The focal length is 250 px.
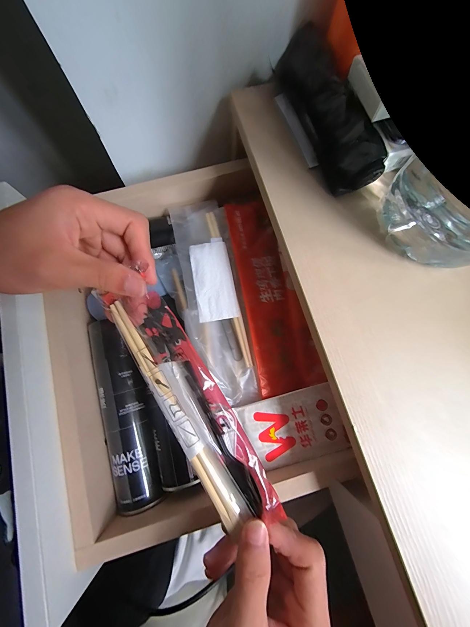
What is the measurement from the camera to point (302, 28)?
0.737ft

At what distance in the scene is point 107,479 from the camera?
0.25 m

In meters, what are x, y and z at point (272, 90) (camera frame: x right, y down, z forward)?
(0.038, -0.229, 0.255)

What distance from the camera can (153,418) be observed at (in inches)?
10.32

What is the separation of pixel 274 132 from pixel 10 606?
16.92 inches

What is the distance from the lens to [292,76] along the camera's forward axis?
0.24 meters

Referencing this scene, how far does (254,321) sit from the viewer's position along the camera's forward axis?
27.3 cm

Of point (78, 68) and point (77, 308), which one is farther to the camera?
point (77, 308)

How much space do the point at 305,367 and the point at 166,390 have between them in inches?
6.06

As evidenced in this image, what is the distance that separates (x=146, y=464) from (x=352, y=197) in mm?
329

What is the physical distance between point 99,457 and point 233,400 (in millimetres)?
144

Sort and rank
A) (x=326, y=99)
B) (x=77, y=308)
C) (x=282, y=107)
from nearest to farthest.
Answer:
(x=326, y=99), (x=282, y=107), (x=77, y=308)

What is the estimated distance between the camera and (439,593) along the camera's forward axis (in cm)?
16.0

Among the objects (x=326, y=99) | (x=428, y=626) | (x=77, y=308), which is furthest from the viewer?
(x=77, y=308)

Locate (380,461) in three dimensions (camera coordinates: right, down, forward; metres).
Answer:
(0.104, 0.107, 0.179)

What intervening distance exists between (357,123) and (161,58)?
194mm

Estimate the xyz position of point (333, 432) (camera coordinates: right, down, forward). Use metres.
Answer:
(0.097, 0.118, 0.245)

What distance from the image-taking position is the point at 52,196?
15.6 centimetres

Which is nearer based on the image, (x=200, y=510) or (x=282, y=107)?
(x=200, y=510)

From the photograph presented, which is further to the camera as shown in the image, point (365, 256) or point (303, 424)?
point (303, 424)

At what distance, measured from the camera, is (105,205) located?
163 millimetres

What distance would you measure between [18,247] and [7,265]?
0.49 inches

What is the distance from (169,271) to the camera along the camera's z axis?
1.023ft
